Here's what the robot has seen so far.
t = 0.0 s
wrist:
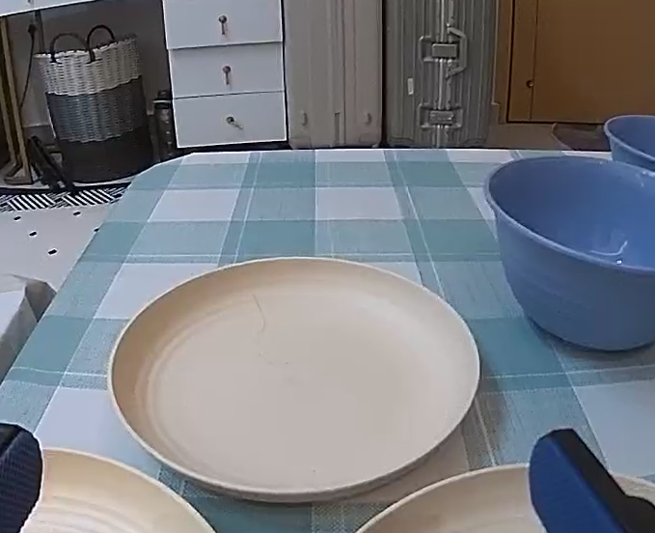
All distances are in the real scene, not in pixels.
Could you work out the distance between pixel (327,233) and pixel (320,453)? 0.29 m.
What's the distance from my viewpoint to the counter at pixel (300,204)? 0.64 m.
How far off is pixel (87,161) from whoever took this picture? 2.11 m.
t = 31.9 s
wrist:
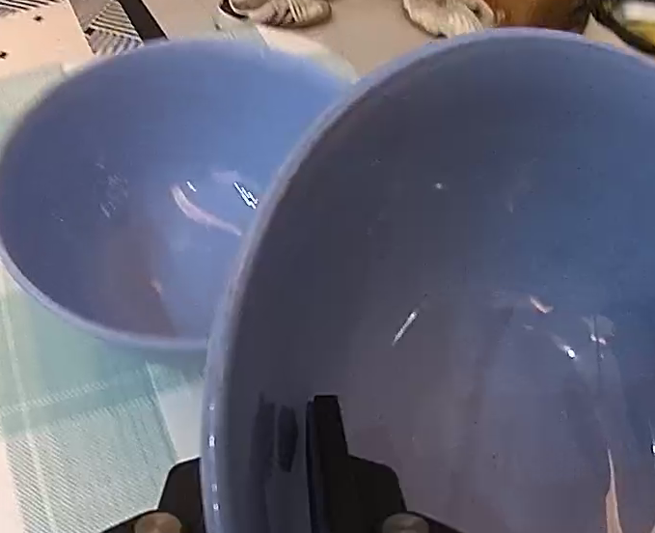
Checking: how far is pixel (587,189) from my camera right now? 0.18 m.
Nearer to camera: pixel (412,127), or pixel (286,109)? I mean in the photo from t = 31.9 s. Pixel (412,127).
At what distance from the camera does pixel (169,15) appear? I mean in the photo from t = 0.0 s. 1.87 m.
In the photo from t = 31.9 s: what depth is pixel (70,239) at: 0.29 m.
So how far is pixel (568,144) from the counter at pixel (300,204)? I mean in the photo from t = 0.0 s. 2.28 m.
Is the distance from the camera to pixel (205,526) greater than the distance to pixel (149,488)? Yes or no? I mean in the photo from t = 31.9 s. No.
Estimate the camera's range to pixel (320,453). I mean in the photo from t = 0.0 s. 0.33 m.
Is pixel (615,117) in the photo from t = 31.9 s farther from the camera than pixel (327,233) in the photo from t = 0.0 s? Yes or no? No.
